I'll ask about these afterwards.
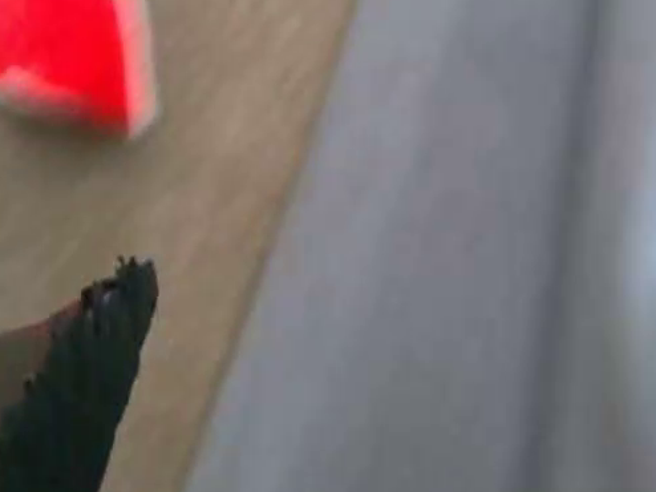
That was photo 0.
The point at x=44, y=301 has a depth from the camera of 24 centimeters.
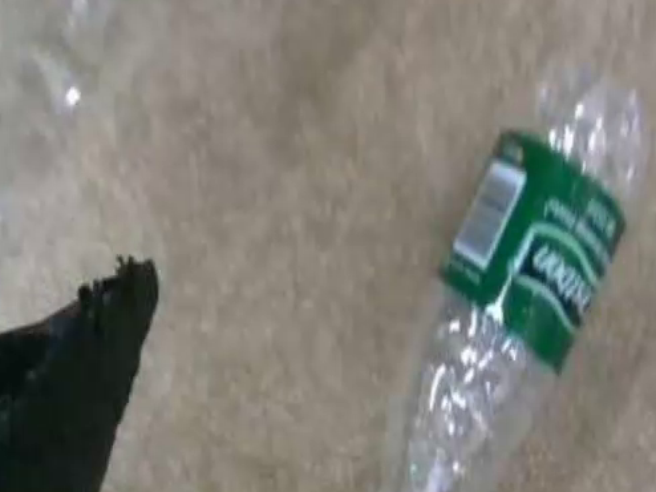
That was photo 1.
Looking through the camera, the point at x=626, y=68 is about 31 centimeters away.
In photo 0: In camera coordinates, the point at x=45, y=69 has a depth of 23 centimeters.
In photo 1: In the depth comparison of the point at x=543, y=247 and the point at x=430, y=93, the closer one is the point at x=543, y=247.
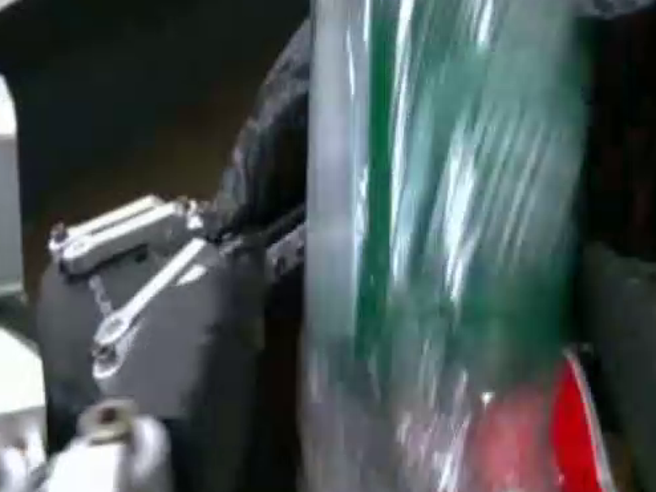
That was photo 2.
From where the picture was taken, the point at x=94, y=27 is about 59 centimeters away.
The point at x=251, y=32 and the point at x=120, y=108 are 14 centimeters apart.
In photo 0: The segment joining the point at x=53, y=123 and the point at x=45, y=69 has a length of 2 centimeters.
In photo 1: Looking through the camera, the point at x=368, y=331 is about 31 centimeters away.
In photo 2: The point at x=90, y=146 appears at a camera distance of 63 centimeters.
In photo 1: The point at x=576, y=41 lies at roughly 31 centimeters from the camera.
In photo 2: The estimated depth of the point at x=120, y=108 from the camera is 63 centimeters.
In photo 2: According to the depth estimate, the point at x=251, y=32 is 68 centimeters from the camera.
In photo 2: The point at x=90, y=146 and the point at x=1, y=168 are 47 centimeters apart.
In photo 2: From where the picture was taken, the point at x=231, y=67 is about 69 centimeters away.
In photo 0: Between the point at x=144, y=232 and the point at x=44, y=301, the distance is 4 centimeters.
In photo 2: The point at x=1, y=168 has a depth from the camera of 19 centimeters.
